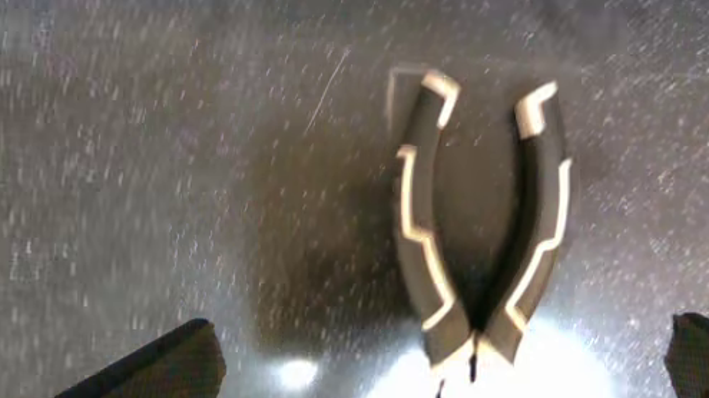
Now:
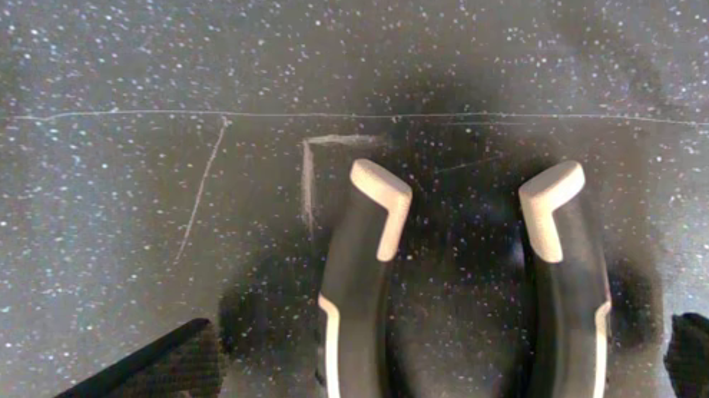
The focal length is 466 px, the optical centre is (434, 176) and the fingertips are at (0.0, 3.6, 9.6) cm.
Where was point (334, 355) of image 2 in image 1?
[409, 177]
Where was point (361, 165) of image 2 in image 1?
[431, 74]
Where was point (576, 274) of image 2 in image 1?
[550, 141]
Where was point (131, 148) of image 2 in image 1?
[286, 62]
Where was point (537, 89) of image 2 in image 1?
[527, 50]
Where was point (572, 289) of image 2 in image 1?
[548, 150]
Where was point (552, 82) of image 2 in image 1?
[536, 47]
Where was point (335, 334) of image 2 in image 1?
[411, 165]
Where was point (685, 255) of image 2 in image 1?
[614, 156]
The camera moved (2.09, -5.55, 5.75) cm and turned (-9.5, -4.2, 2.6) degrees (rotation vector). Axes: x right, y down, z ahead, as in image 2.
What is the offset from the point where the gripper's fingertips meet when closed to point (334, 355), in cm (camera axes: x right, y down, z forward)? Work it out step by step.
Same point in image 1: (409, 177)
Lens distortion: small
Without the rotation = (409, 177) rotated by (9.5, 4.2, -2.6) degrees = (441, 99)
Parallax in y = 99 - 355 = -256 px
Pixels from centre = 99 - 176 = -77 px
Depth = (focal length * move down - pixels from centre * move ahead) / parallax = (466 * (-5.55) - (-77) * 5.75) / (-256) = (-2586.3 - (-442.75)) / (-256) = -2143.55 / (-256) = 8.4 cm
Right of the camera = (x - centre x) * depth / focal length = (334 - 434) * 8.4 / 466 = -1.8 cm
Down from the camera = (y - centre y) * depth / focal length = (355 - 176) * 8.4 / 466 = 3.2 cm
Offset = (right, down, depth) - fingertips = (-1.8, 3.2, 8.4) - (0.0, 3.6, 9.6) = (-1.8, -0.4, -1.2) cm
Between the fingers? yes
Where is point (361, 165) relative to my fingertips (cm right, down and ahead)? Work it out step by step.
Same point in image 1: (431, 74)
Lens distortion: small
Without the rotation = (431, 74) rotated by (9.5, 4.2, -2.6) degrees = (459, -12)
Parallax in y = -12 - 165 = -177 px
Pixels from centre = -12 - 176 = -188 px
Depth = (focal length * move down - pixels from centre * move ahead) / parallax = (466 * (-5.55) - (-188) * 5.75) / (-177) = (-2586.3 - (-1081)) / (-177) = -1505.3 / (-177) = 8.5 cm
Right of the camera = (x - centre x) * depth / focal length = (361 - 434) * 8.5 / 466 = -1.3 cm
Down from the camera = (y - centre y) * depth / focal length = (165 - 176) * 8.5 / 466 = -0.2 cm
Offset = (right, down, depth) - fingertips = (-1.3, -0.2, 8.5) - (0.0, 3.6, 9.6) = (-1.3, -3.8, -1.1) cm
Between the fingers? no
